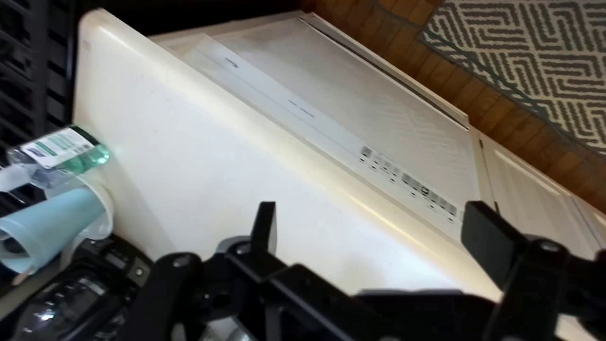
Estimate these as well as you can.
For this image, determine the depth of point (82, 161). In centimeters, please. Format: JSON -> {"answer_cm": 52.5}
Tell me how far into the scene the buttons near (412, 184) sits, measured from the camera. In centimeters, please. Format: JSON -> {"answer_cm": 57.7}
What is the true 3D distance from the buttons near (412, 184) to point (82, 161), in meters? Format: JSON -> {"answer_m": 0.519}
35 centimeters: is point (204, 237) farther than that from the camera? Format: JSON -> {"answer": true}
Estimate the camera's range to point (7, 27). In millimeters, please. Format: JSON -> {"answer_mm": 497}
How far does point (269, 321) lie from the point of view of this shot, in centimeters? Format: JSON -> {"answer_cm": 9.7}
